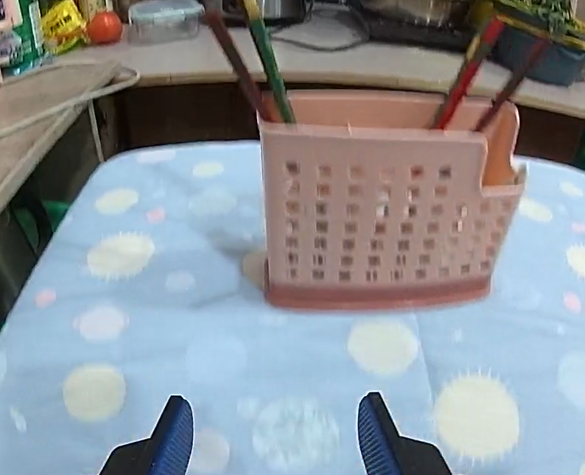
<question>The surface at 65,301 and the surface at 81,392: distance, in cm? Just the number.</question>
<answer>9.5</answer>
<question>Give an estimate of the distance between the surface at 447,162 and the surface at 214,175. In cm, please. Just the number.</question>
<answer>29.3</answer>
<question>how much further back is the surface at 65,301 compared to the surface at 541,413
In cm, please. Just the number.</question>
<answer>7.5</answer>
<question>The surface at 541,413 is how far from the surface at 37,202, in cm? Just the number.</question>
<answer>70.7</answer>
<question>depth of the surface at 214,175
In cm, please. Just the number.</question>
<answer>49.4</answer>
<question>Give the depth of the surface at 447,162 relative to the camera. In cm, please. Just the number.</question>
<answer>26.4</answer>
